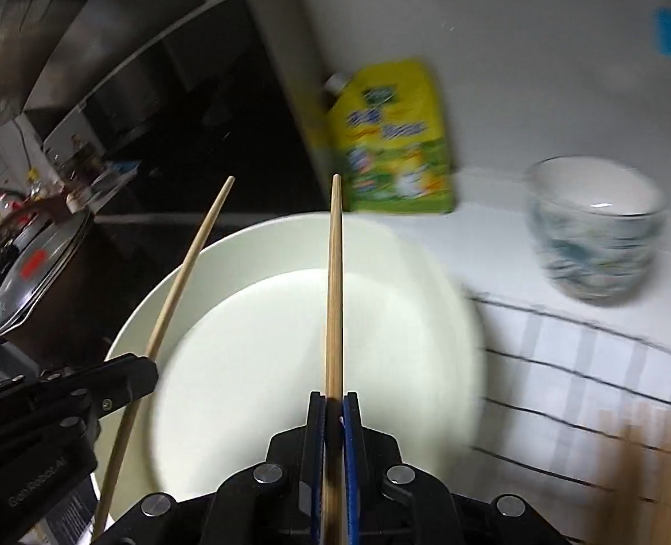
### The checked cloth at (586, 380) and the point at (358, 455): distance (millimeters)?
Approximately 217 mm.

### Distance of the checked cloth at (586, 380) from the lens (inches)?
Approximately 7.9 in.

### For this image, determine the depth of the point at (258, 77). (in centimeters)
Approximately 31.1 cm.

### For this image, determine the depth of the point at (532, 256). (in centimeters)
Approximately 30.9 cm.

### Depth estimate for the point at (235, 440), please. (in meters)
Approximately 0.229 m.

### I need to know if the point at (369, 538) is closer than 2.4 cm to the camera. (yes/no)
No.

